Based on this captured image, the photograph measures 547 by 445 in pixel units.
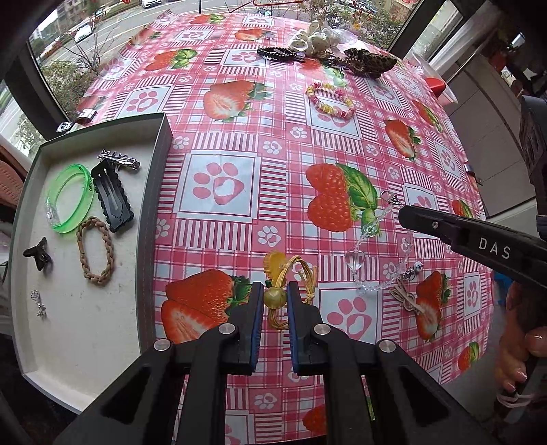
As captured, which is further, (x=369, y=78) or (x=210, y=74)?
(x=369, y=78)

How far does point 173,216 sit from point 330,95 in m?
0.26

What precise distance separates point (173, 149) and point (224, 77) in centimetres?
14.0

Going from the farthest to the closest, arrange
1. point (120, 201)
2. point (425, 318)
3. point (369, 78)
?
point (369, 78)
point (425, 318)
point (120, 201)

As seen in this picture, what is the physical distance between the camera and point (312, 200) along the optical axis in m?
0.20

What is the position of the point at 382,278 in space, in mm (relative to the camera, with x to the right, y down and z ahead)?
(108, 45, 192)

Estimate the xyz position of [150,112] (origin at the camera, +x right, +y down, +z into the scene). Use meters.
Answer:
(-0.154, -0.149, 0.195)

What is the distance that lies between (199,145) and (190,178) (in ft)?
0.13

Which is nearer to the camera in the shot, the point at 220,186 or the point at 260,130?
the point at 220,186

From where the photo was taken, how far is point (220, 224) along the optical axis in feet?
0.58

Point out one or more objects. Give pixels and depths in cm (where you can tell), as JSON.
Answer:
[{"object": "clear bead chain", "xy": [376, 264]}, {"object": "yellow hair tie", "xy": [276, 297]}, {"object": "grey tray", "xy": [145, 212], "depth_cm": 13.9}, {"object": "strawberry tablecloth", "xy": [222, 144], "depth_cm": 19.7}]

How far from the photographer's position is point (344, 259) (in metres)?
0.19

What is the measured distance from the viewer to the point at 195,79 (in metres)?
0.22

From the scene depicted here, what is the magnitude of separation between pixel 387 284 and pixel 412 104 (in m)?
0.38

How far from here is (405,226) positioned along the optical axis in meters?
0.15

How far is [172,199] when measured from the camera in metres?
0.17

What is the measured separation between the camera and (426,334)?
0.604 feet

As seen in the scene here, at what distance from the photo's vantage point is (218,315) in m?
0.16
